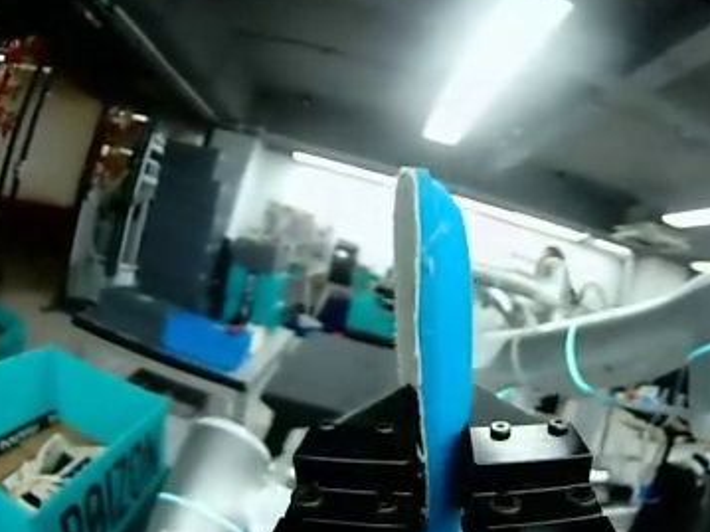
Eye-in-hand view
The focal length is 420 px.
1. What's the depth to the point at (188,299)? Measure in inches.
Depth: 67.9 inches.
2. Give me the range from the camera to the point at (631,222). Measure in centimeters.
The camera is 420.0 centimeters from the point at (631,222).
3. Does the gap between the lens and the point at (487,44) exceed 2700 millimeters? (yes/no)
No.
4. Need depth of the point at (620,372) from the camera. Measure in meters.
It's about 0.390 meters away.
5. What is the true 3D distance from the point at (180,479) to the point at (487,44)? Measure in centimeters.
Just about 218.0 centimeters.
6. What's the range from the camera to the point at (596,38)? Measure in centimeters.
203.4 centimeters, roughly.
